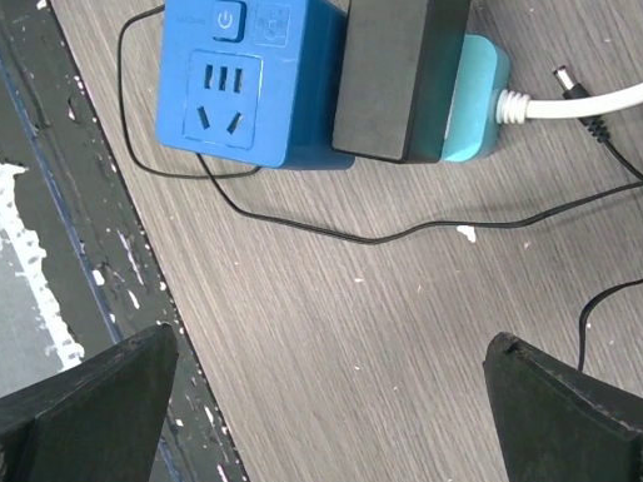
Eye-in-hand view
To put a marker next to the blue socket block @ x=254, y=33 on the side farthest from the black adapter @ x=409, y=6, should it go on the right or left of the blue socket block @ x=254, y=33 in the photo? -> left
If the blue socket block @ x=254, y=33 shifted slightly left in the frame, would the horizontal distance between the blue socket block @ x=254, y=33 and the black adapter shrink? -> no
